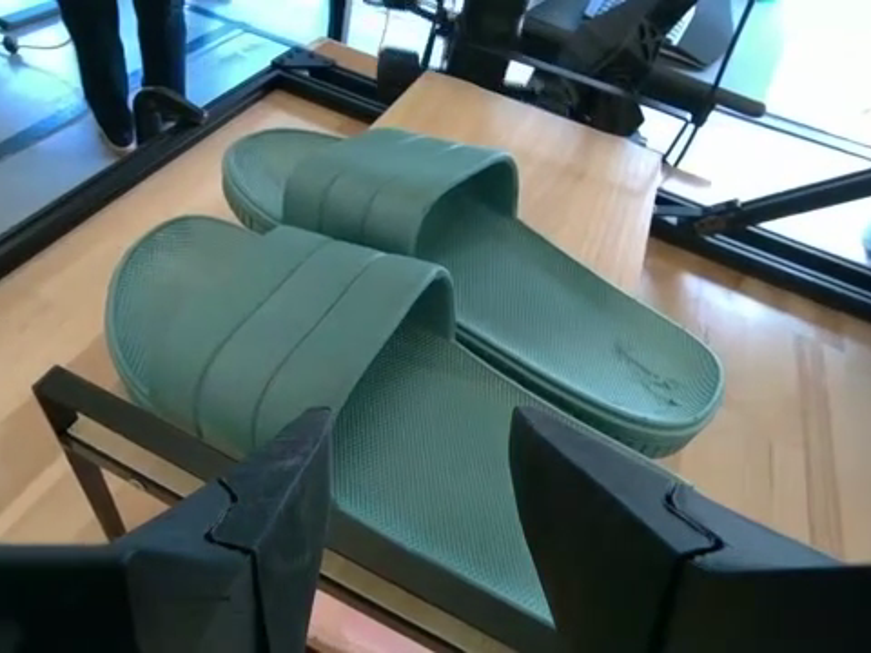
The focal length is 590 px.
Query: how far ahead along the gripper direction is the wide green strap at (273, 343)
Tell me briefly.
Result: Looks like 3.6 inches.
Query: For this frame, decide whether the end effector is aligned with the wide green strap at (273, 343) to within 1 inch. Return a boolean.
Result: false
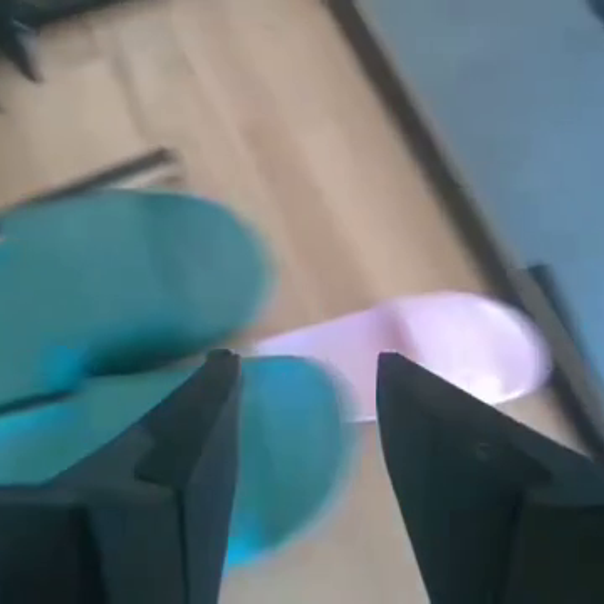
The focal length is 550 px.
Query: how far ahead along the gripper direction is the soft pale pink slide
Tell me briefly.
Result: Looks like 12.8 inches.
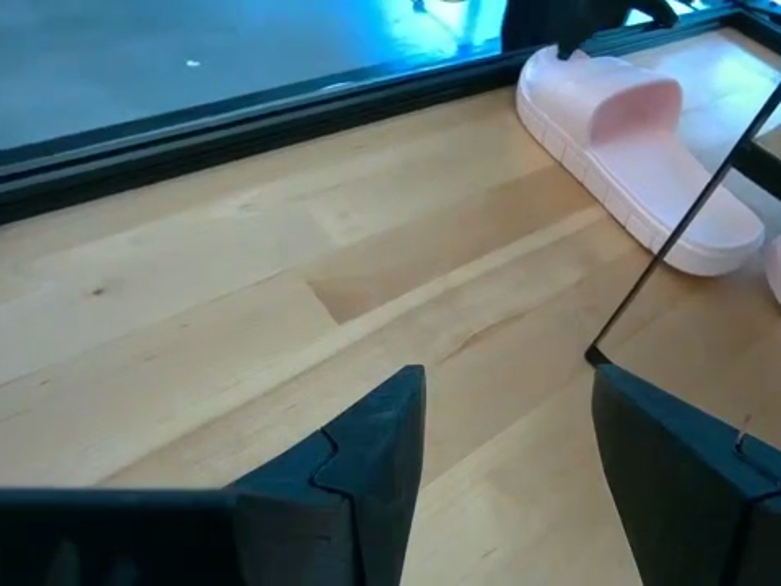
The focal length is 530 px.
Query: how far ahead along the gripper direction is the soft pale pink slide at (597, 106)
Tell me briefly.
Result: Looks like 12.3 inches.
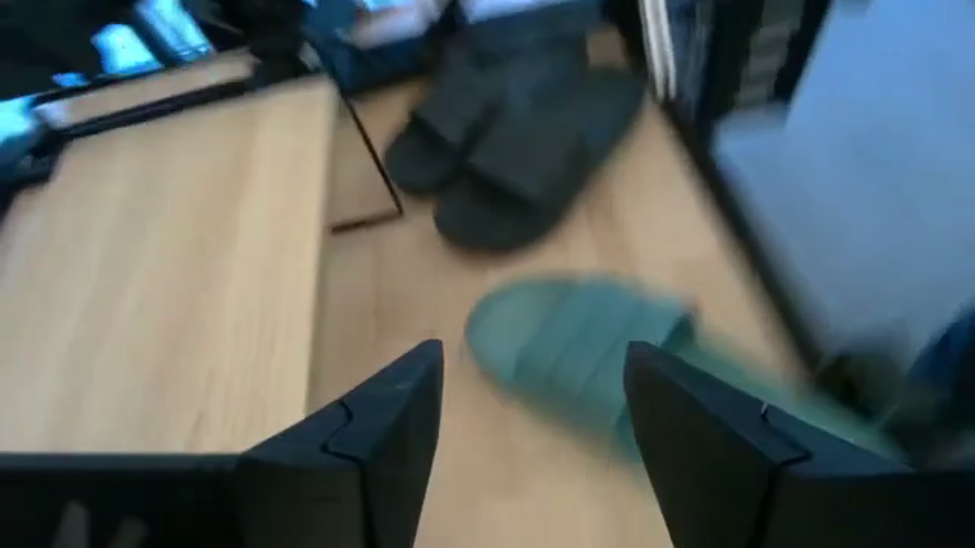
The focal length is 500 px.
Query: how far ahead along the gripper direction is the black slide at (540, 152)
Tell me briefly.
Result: Looks like 11.7 inches.
